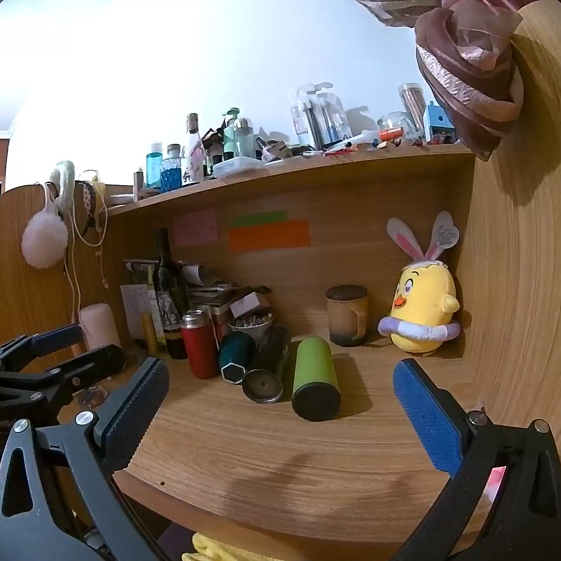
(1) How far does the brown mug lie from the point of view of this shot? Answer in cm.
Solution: About 52.2 centimetres.
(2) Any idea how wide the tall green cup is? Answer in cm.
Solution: About 5.8 centimetres.
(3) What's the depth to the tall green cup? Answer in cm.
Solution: About 32.4 centimetres.
